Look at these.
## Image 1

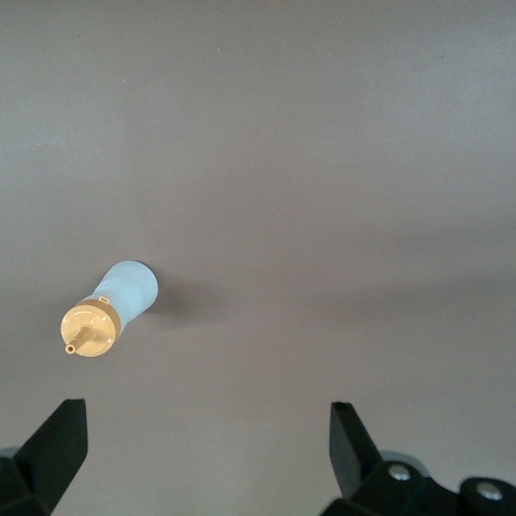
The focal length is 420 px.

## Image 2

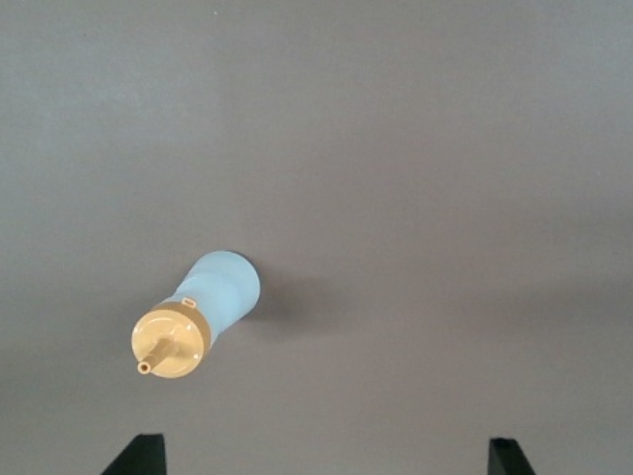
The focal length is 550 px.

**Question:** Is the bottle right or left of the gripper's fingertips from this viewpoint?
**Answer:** left

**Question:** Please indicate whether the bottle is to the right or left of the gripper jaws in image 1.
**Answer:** left

